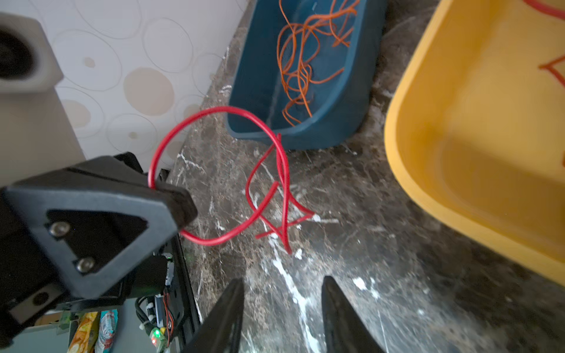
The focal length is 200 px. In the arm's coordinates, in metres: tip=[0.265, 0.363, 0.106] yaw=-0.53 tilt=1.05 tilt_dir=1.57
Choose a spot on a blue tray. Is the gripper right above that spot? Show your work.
Blue tray: at (340, 102)
Where the gripper would land: (357, 275)
Gap right in the picture ≈ 0.027 m (as if seen from straight overhead; perspective puts the point's pixel left of the landing spot)
Gap up in the picture ≈ 0.110 m
Picture right, in the arm's axes = (cos(yaw), sin(yaw)) = (cos(-0.53), sin(-0.53)) = (0.863, -0.506)
Picture up, in the arm's axes = (-sin(yaw), cos(yaw)) = (0.506, 0.863)
Move = gap right · picture right + gap up · picture up = 0.027 · (0.863, -0.506) + 0.110 · (0.506, 0.863) = (0.079, 0.081) m
Target = tip + move = (0.265, 0.363) + (0.079, 0.081) = (0.344, 0.444) m
Length of the move = √(0.079² + 0.081²) = 0.113 m
Lined up (within 0.02 m)? 0.113 ≥ 0.02, so no
